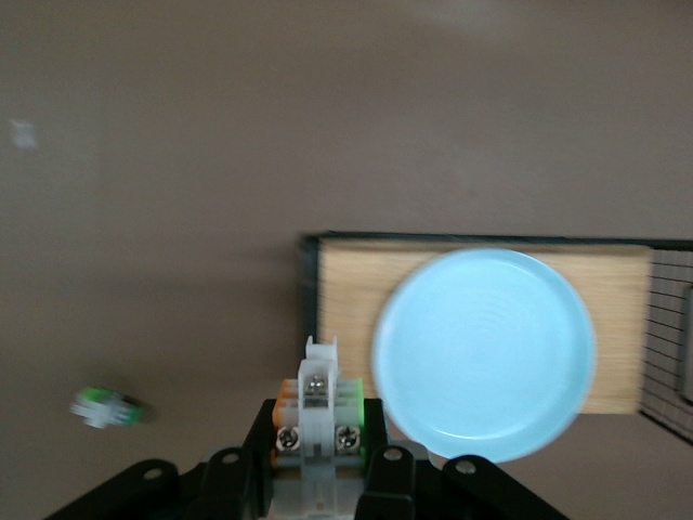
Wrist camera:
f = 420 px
If I'm looking through this camera, how far away is the spot at pixel (88, 167) in centimetres?
Answer: Around 50.6 centimetres.
Of the spot at pixel (334, 431) and the spot at pixel (623, 320), which is a longer way from the camera?
Answer: The spot at pixel (623, 320) is further away.
Estimate how far from the lens the spot at pixel (278, 297) is. Use centimetres.
Answer: Roughly 52.3 centimetres.
Find the distance between the spot at pixel (88, 167) and the spot at pixel (623, 320). Use centimetres.
Answer: 60.0 centimetres
Compute the norm of the vector from the spot at pixel (278, 297) to the spot at pixel (499, 250). Use centimetres.
Answer: Looks like 28.1 centimetres.
the depth at the spot at pixel (499, 250) in centimetres?
Answer: The spot at pixel (499, 250) sits about 34.6 centimetres away.
How far off is the spot at pixel (242, 119) from whoever took this picture in centimetres?
Answer: I'd say 50.2 centimetres.
I want to know how far the spot at pixel (274, 192) is from the camera. Use centimetres.
Answer: Depth: 51.1 centimetres.
